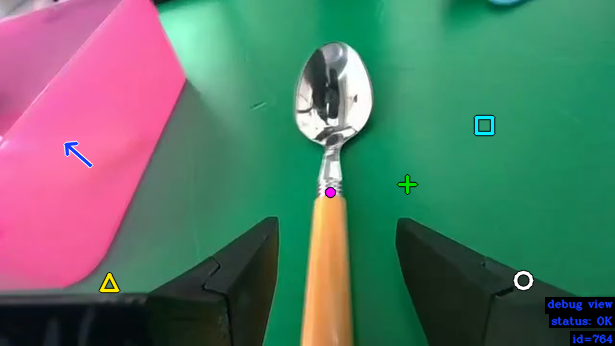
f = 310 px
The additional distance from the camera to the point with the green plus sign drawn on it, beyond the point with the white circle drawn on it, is 0.068 meters.
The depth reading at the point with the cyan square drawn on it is 0.138 meters.
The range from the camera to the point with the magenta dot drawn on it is 0.126 meters.
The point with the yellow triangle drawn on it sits 0.143 meters from the camera.
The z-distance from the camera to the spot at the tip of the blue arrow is 0.138 meters.
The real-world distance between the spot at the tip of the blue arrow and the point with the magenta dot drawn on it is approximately 0.120 meters.
